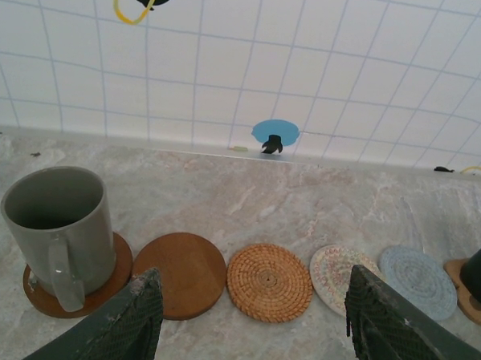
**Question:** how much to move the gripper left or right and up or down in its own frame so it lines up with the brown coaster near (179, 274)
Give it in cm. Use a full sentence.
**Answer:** To center the brown coaster near (179, 274) on the tool axis, the gripper moves 8.4 centimetres left and 19.7 centimetres down.

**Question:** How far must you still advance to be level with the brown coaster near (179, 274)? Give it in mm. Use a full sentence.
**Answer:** The approach-axis offset between the TCP and the brown coaster near (179, 274) is 200 millimetres.

